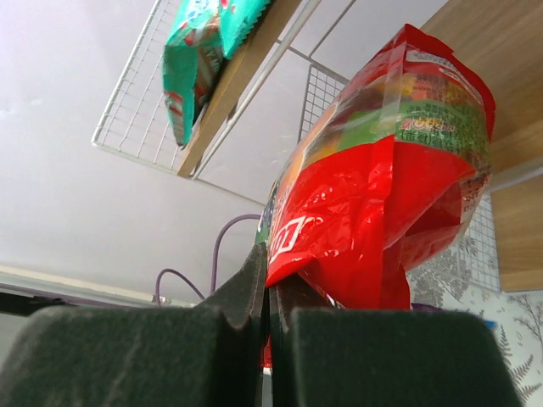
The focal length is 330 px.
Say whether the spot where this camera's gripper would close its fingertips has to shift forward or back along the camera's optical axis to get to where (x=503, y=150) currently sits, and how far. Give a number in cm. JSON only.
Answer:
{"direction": "forward", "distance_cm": 5.3}

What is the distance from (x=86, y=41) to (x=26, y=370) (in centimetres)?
67.9

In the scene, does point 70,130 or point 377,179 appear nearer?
point 377,179

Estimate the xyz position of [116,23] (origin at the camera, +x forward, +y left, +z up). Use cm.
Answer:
(55.8, 26.3, 31.2)

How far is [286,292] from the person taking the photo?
88 millimetres

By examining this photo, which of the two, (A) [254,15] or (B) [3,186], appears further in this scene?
(B) [3,186]

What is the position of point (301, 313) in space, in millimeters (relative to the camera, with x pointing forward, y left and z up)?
(34, -3, -11)

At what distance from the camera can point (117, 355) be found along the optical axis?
31 mm

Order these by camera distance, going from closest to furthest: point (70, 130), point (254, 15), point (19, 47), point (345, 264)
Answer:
point (345, 264), point (254, 15), point (19, 47), point (70, 130)

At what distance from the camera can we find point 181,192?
2.384 ft

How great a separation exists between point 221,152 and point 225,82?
524mm

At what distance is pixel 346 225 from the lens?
90 millimetres

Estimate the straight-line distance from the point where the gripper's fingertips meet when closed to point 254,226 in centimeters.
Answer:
65.1

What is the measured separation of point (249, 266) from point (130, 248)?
2.456ft

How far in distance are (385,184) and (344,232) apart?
1.8cm

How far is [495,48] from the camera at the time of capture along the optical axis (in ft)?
0.752

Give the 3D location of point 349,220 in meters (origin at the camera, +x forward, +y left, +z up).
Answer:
(0.090, -0.021, -0.004)

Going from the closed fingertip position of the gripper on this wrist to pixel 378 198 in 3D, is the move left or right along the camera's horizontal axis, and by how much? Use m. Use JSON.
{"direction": "right", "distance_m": 0.030}

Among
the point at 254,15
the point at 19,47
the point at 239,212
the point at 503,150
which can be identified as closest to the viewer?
the point at 254,15

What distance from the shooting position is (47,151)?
644mm

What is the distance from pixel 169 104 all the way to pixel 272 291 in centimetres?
16.8

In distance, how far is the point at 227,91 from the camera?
0.555 ft

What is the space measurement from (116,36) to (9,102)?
9.09 inches

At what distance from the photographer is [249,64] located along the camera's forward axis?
15.0 centimetres

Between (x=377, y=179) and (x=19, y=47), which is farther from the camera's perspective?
(x=19, y=47)

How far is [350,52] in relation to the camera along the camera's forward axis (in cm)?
63.1

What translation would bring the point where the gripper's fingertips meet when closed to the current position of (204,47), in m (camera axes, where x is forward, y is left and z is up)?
(0.041, 0.037, 0.111)
